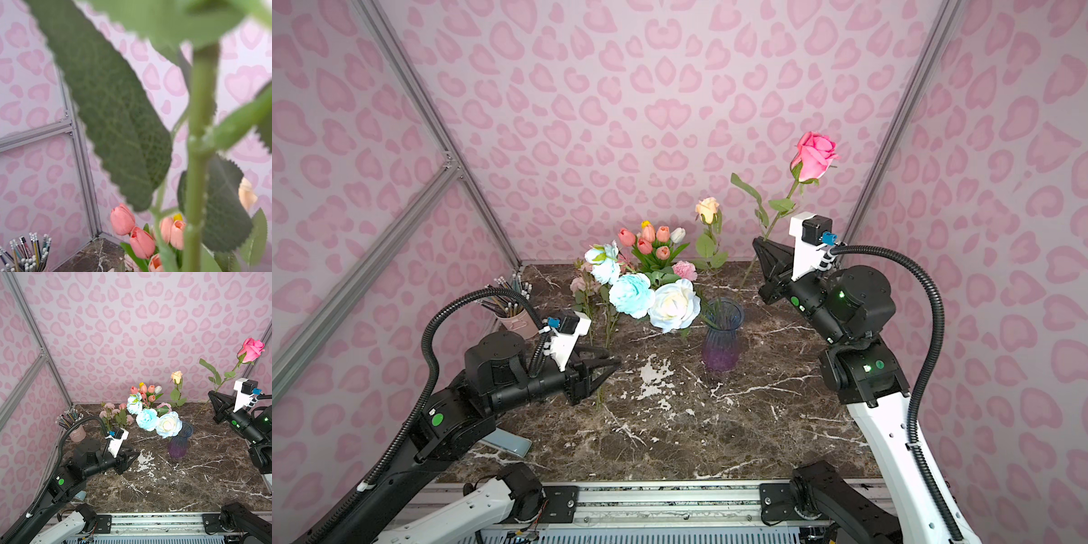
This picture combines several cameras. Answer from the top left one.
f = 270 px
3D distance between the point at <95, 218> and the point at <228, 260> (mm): 834
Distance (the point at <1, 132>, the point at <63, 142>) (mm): 189
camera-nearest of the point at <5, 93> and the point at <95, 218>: point at <5, 93>
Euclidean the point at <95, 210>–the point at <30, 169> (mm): 276
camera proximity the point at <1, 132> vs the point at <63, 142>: point at <1, 132>
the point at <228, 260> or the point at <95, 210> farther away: point at <95, 210>
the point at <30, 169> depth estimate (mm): 896
